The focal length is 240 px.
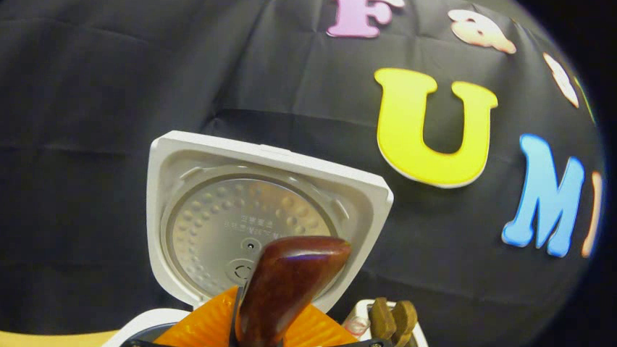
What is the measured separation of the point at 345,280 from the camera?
204 millimetres

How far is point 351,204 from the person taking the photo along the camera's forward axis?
198 mm

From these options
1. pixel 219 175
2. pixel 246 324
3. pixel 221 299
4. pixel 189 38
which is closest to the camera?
pixel 246 324

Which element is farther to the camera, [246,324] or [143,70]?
[143,70]

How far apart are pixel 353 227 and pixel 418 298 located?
442mm

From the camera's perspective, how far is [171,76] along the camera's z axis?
0.689 metres

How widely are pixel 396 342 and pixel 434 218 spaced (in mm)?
333

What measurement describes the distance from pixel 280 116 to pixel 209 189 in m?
0.508

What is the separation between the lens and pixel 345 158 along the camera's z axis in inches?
22.90

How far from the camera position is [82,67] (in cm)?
41.9

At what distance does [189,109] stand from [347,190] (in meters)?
0.708

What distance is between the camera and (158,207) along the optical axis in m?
0.183

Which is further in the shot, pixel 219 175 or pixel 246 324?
pixel 219 175

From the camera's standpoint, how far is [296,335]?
8.4 cm

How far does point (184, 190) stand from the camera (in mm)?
185

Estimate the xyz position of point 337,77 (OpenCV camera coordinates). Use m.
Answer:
(0.099, -0.313, 0.628)

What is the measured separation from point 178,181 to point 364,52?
675 mm

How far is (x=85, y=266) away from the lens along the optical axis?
1.582 ft

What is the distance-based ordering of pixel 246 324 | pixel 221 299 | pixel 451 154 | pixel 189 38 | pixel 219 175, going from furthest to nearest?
pixel 189 38
pixel 451 154
pixel 219 175
pixel 221 299
pixel 246 324

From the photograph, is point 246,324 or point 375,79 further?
point 375,79

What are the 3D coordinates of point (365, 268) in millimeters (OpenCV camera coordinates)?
(149, 252, 514)

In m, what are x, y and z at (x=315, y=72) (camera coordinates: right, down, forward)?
(0.037, -0.351, 0.658)

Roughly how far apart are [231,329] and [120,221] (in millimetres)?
807
